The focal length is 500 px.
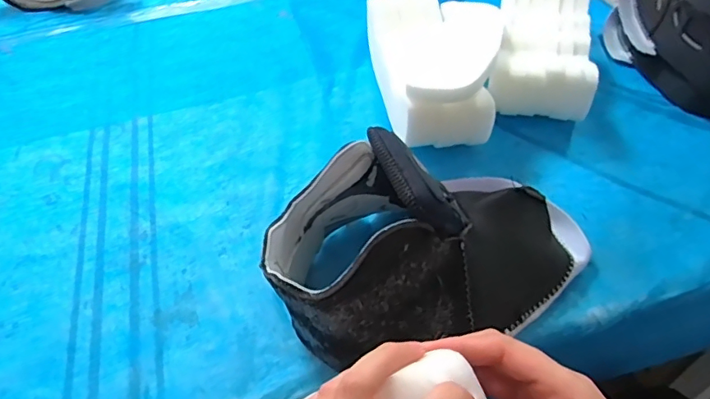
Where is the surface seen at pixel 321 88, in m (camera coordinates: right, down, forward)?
(-0.047, -0.151, 0.677)

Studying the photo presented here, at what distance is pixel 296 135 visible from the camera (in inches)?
24.31

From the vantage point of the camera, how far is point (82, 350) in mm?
431

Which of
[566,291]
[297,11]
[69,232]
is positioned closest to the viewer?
[566,291]

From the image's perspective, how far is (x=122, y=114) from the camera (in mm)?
654

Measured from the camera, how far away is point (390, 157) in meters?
0.361

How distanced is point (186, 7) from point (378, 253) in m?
0.707

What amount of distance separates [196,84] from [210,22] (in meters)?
0.165

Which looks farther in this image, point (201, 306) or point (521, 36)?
point (521, 36)

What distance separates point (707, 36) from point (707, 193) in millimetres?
169

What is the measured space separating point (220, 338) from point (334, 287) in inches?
6.20

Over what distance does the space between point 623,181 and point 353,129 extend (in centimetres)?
29.9

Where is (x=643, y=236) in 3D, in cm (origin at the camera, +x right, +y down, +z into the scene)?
(27.6, 3.5, 51.1)

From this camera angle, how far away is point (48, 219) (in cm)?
53.3

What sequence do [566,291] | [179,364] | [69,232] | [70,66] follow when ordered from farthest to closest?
[70,66], [69,232], [566,291], [179,364]

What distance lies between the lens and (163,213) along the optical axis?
537 mm

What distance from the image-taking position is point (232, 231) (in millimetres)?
519

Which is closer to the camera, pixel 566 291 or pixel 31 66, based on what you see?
pixel 566 291

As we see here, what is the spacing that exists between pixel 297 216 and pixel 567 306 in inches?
9.87

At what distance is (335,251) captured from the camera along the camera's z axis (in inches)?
19.82

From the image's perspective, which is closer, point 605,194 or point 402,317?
point 402,317

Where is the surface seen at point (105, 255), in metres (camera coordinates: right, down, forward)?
(-0.257, 0.058, 0.500)

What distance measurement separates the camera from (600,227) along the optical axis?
517mm
